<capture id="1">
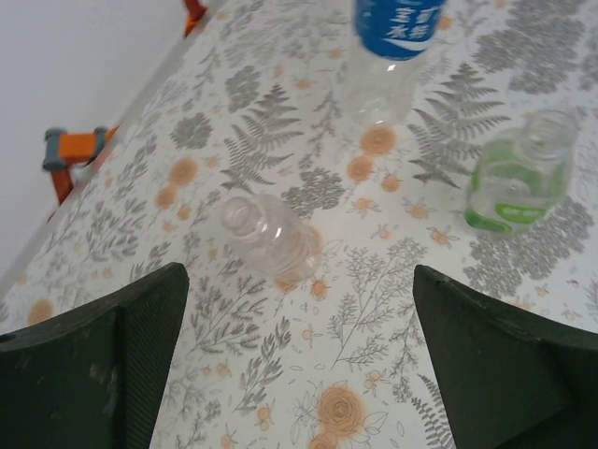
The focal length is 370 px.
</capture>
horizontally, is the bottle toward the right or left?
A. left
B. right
B. right
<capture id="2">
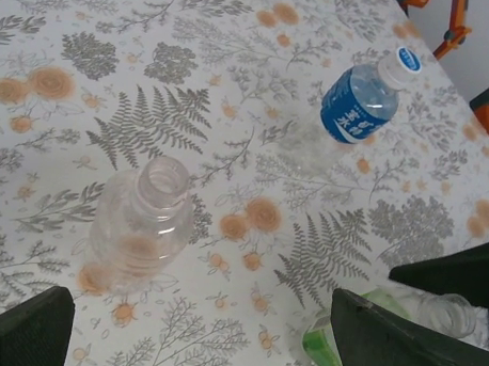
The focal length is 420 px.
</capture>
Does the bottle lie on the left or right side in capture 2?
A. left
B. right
A. left
